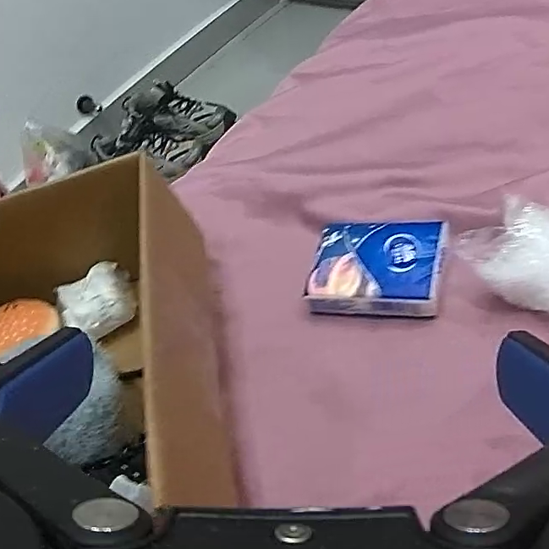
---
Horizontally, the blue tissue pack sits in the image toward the right.
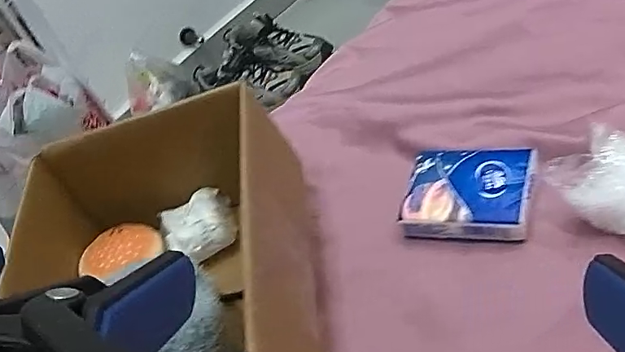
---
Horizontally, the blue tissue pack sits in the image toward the right.
